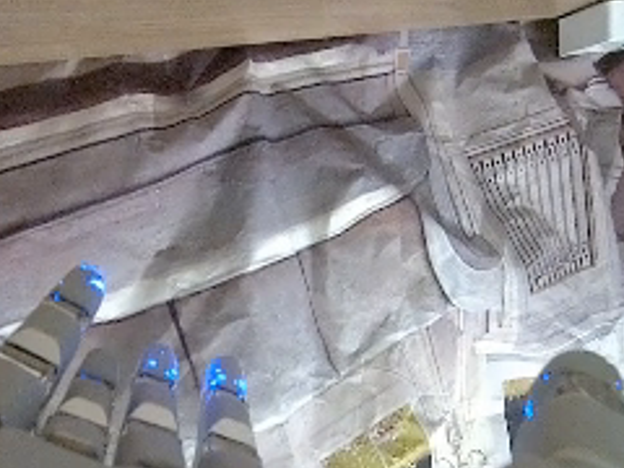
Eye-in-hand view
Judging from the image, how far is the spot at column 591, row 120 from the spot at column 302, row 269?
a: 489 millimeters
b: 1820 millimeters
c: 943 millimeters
a
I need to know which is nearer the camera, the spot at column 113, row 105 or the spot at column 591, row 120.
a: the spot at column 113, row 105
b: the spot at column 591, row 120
a
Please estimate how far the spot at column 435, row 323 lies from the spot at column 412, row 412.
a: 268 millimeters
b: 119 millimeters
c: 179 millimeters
b
